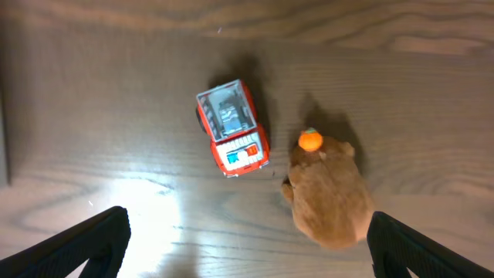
### From the camera's view, which way would the brown plush toy have to be slid to move it away from the gripper, right or left?
right

### To move the view from the brown plush toy over to the car, should the frame pan right or left?
left

